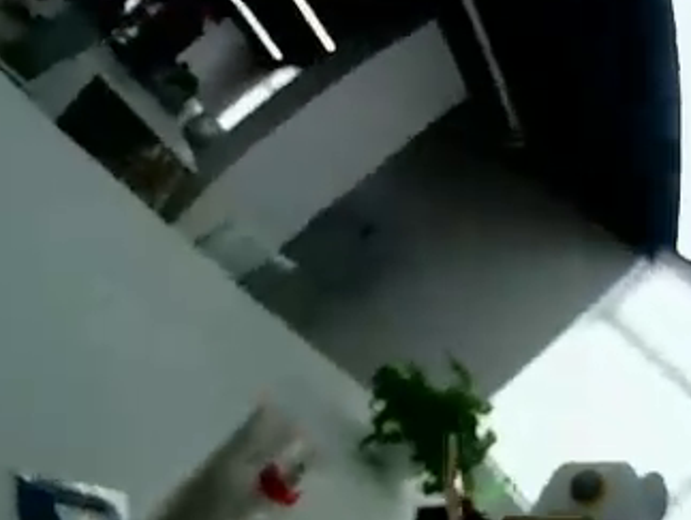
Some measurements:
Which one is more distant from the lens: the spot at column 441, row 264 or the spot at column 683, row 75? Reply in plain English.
Seen from the camera, of the spot at column 441, row 264 and the spot at column 683, row 75 the further one is the spot at column 441, row 264.
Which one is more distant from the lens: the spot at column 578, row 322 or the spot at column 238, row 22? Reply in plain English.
Seen from the camera, of the spot at column 578, row 322 and the spot at column 238, row 22 the further one is the spot at column 238, row 22.
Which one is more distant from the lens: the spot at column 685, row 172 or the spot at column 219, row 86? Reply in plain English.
Seen from the camera, of the spot at column 685, row 172 and the spot at column 219, row 86 the further one is the spot at column 219, row 86.
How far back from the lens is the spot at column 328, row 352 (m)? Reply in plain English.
By my estimate, the spot at column 328, row 352 is 3.32 meters from the camera.
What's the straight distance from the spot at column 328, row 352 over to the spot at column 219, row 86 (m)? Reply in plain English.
The straight-line distance between the spot at column 328, row 352 and the spot at column 219, row 86 is 3.59 meters.
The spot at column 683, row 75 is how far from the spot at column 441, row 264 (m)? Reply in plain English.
Taking depth into account, the spot at column 441, row 264 and the spot at column 683, row 75 are 2.18 meters apart.
